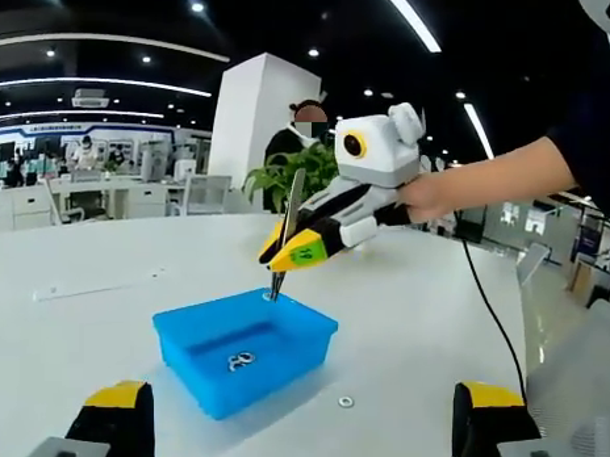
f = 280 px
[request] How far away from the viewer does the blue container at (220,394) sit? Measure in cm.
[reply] 17.6 centimetres
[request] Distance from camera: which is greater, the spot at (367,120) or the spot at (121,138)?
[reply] The spot at (121,138)
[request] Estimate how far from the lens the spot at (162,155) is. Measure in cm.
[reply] 310.0 centimetres
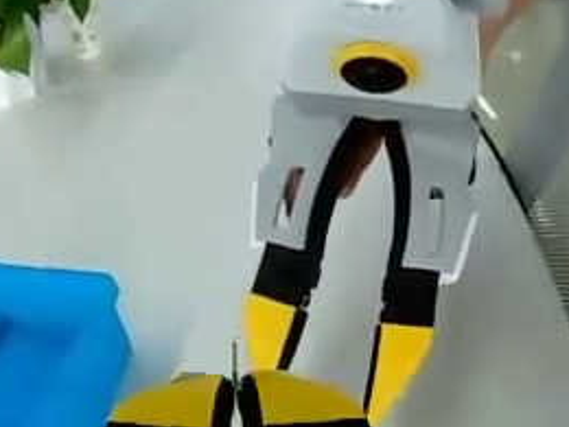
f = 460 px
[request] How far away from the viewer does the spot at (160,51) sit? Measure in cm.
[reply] 69.4 centimetres
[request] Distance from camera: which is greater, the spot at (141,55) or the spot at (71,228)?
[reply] The spot at (141,55)
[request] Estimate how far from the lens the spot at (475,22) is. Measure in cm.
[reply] 15.1 centimetres
